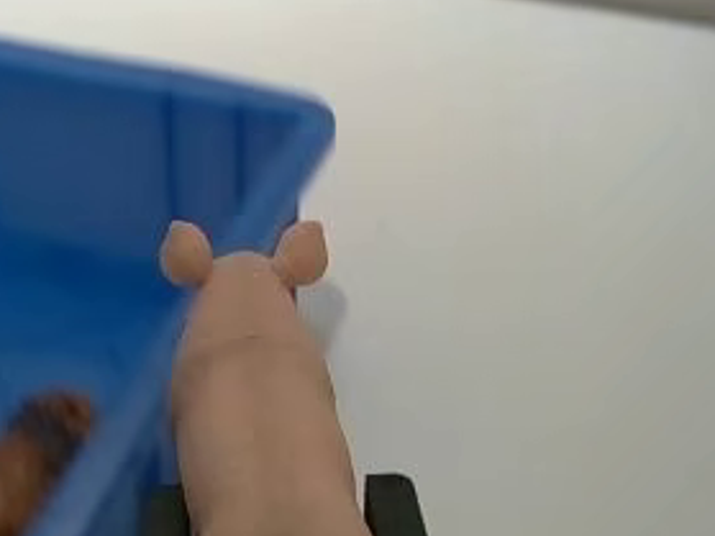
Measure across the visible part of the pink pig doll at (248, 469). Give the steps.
Real span ≈ 2.7 cm
Opposite edges: (181, 475), (352, 462)
Span in pixels = √((352 − 181)² + (475 − 462)²) = 171 px
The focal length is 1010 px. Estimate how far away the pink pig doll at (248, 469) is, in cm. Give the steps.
Depth = focal length × real span ÷ span in pixels = 1010 × 2.7 ÷ 171 = 15.9 cm
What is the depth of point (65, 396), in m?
0.256
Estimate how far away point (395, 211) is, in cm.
37.8
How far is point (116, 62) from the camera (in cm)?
32.0
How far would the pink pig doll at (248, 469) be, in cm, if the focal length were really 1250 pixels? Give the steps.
Depth = focal length × real span ÷ span in pixels = 1250 × 2.7 ÷ 171 = 19.7 cm
